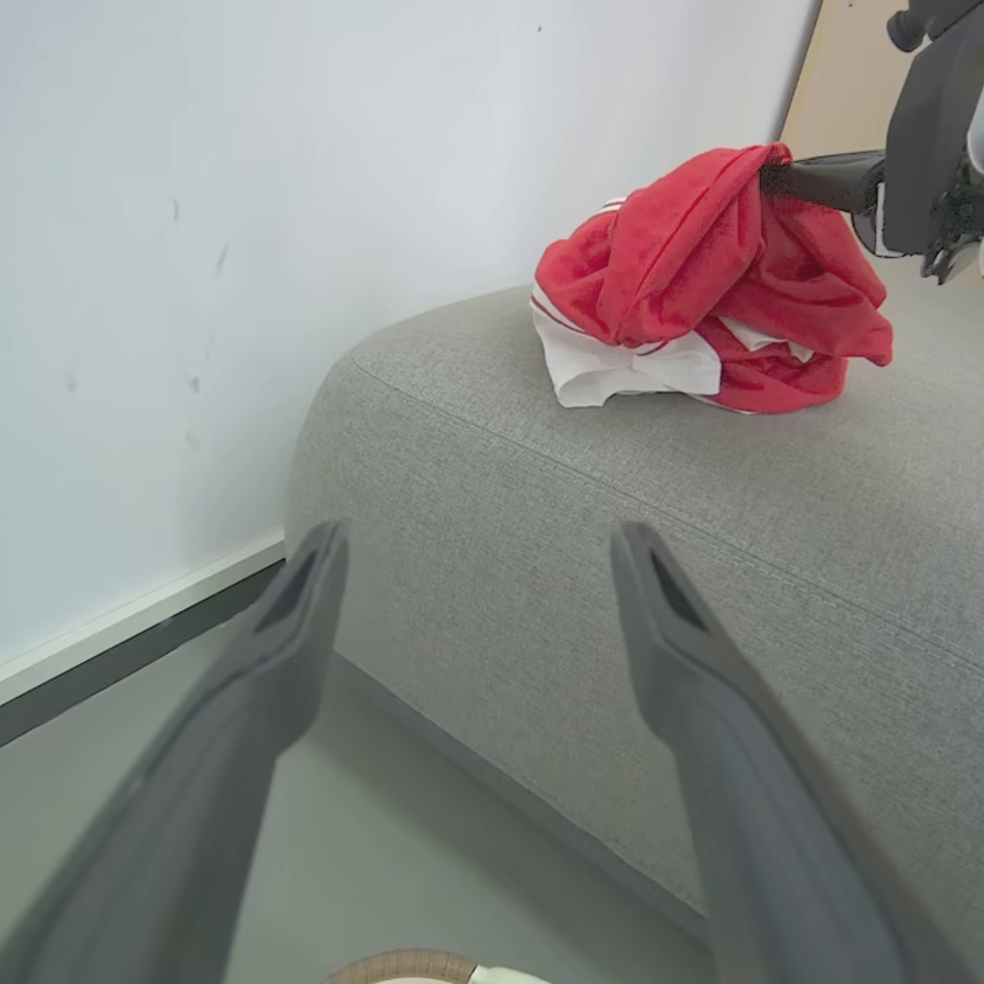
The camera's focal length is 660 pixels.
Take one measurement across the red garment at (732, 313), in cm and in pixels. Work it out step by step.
Actual size ≈ 15.7 cm
Endpoints: (649, 186), (795, 409)
Apparent size = sqrt((795 - 649)^2 + (409 - 186)^2) = 267 px
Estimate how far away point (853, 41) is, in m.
1.143
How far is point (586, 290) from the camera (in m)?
0.356
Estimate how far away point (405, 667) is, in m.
0.459
